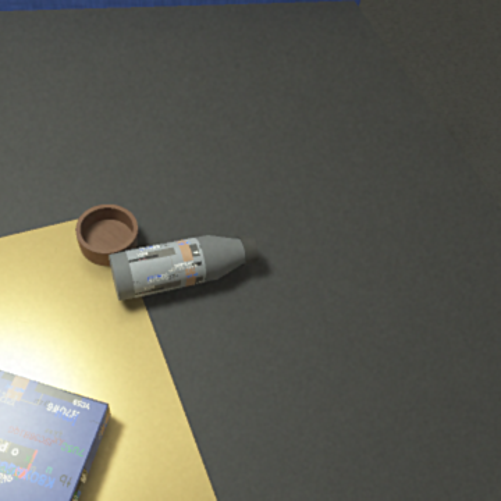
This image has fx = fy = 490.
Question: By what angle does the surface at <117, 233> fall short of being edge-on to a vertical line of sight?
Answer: 90 degrees.

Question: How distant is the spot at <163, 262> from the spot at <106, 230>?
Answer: 9 cm.

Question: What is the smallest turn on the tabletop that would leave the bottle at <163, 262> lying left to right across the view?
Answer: 20 degrees.

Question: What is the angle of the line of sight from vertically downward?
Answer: 36 degrees.

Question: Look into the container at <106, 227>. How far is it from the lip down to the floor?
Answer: 2 cm.

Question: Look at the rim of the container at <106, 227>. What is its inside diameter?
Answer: 5 cm.

